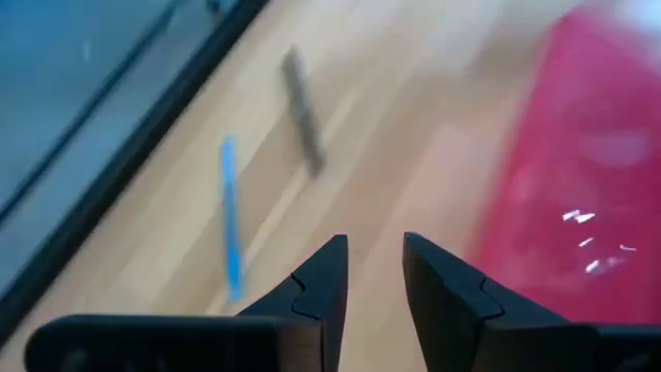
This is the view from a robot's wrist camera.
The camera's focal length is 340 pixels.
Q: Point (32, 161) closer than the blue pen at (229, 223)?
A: No
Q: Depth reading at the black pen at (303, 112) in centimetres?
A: 33.8
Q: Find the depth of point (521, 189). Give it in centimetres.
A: 27.9
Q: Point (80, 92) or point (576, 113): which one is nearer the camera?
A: point (576, 113)
